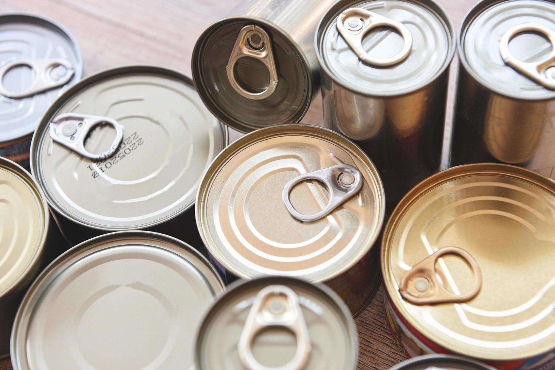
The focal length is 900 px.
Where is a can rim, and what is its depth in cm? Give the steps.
Position in the image: (76, 91)
Edges: (49, 204), (159, 66)
Size in the image = sqrt((159 - 49)^2 + (204 - 66)^2) = 176 px
Real size ≈ 8.5 cm
Distance = focal length * real size / size in the image = 900 * 8.5 / 176 = 43.5 cm
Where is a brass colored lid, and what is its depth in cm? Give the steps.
Position in the image: (265, 214)
Edges: (195, 206), (383, 206)
Size in the image = 383 - 195 = 188 px
Real size ≈ 7.8 cm
Distance = focal length * real size / size in the image = 900 * 7.8 / 188 = 37.3 cm
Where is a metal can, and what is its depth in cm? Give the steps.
Position in the image: (131, 153)
Edges: (44, 190), (211, 115)
Size in the image = sqrt((211 - 44)^2 + (190 - 115)^2) = 183 px
Real size ≈ 8.4 cm
Distance = focal length * real size / size in the image = 900 * 8.4 / 183 = 41.3 cm
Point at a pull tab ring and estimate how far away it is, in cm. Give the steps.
Position in the image: (430, 284)
Edges: (399, 290), (479, 269)
Size in the image = sqrt((479 - 399)^2 + (290 - 269)^2) = 83 px
Real size ≈ 3.3 cm
Distance = focal length * real size / size in the image = 900 * 3.3 / 83 = 35.8 cm
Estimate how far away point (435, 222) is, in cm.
37.3
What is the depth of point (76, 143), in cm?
41.6
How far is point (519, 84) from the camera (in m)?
0.35
